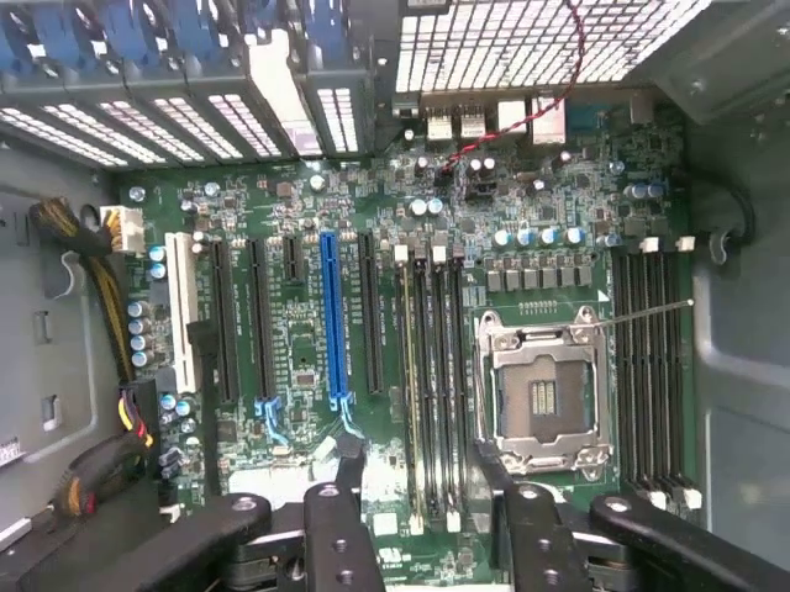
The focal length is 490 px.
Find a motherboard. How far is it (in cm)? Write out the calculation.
Location: (393, 302)
Edges: (159, 400), (689, 318)
Span in pixels = √((689 − 159)² + (400 − 318)²) = 536 px
Physical span ≈ 30.9 cm
Depth = focal length × physical span ÷ span in pixels = 490 × 30.9 ÷ 536 = 28.2 cm
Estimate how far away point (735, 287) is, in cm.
25.8
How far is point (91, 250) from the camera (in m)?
0.220
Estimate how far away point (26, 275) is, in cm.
20.9
